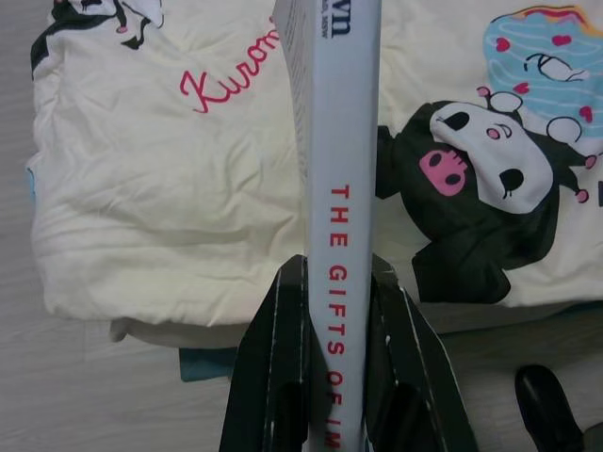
**Question:** Is the camera more than 90 cm away from the spot at (118, 335)?
(A) Yes
(B) No
**Answer:** (B) No

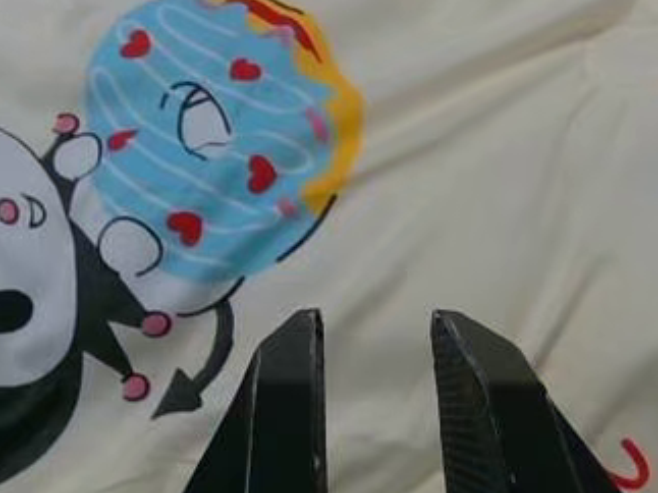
**Question:** Is the camera more than 60 cm away from the spot at (235, 304)?
(A) No
(B) Yes
**Answer:** (A) No

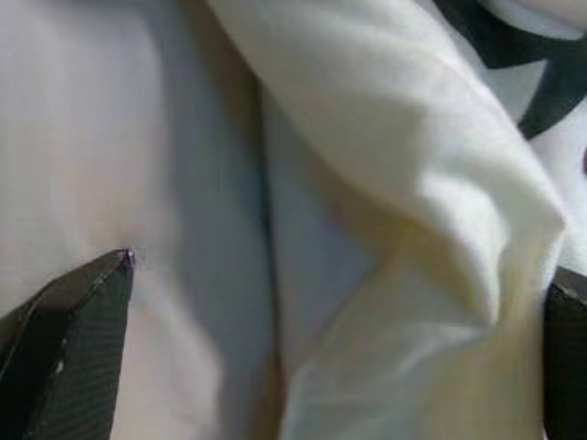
**Question:** Is the camera more than 6 cm away from the spot at (197, 341)?
(A) No
(B) Yes
**Answer:** (B) Yes

